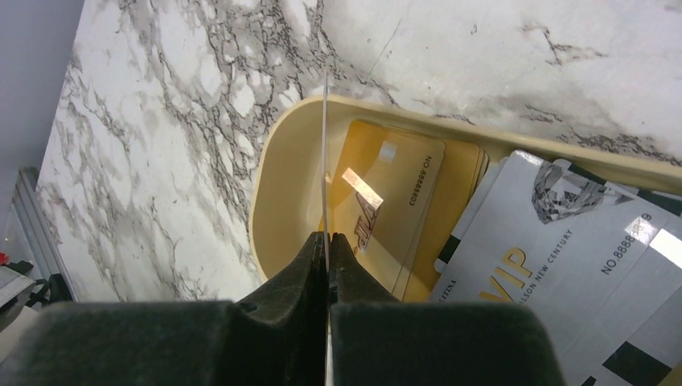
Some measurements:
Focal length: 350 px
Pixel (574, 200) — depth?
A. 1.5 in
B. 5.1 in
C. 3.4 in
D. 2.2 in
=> B.
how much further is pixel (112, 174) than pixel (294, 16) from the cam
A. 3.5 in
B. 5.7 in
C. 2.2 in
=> B.
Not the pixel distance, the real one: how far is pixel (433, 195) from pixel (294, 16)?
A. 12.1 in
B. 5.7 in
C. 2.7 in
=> B.
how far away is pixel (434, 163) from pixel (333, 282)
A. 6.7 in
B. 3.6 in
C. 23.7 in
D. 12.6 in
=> B.
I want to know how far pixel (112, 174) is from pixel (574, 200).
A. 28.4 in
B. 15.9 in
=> B.
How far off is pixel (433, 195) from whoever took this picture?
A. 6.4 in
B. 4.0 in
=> A.
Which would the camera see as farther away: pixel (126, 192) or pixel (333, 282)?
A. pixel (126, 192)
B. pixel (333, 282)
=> A.
